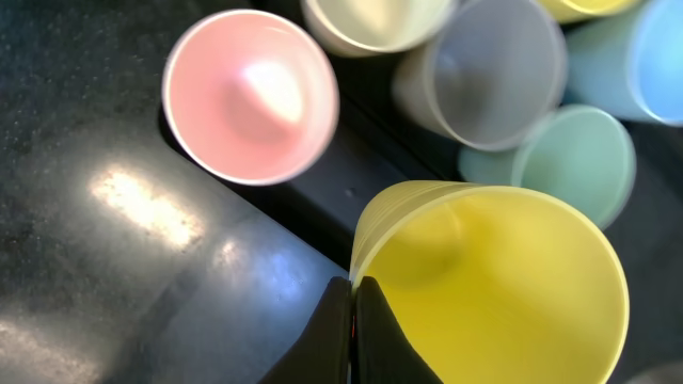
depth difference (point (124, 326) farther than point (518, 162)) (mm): 53
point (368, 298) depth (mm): 81
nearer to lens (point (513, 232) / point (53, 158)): point (513, 232)
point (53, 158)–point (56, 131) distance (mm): 17
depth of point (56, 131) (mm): 218
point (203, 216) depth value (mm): 245
